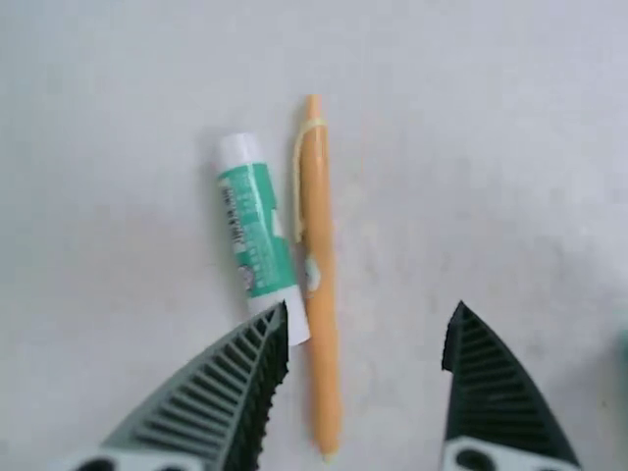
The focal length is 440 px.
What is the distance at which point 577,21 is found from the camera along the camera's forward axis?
20.4 centimetres

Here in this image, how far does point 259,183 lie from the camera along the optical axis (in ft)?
0.574

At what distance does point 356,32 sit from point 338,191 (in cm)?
7.2

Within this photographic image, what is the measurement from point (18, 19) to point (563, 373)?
0.281 meters

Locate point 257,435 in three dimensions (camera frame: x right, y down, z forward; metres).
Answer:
(-0.012, 0.044, 0.098)

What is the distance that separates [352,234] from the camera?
0.629 feet

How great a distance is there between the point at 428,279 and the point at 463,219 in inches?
1.21

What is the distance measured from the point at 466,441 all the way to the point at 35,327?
17.3cm

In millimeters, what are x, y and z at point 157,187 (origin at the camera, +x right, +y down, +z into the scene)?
(-67, -21, 189)

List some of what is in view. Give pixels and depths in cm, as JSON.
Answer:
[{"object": "pen", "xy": [319, 274], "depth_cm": 18.3}, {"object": "glue stick", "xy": [255, 241], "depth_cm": 16.8}]

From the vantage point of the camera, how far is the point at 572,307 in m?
0.193

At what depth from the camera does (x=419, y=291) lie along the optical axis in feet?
0.627

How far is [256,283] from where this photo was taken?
0.553 ft

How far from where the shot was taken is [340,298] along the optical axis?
0.190 meters

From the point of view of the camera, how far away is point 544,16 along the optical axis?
8.01 inches
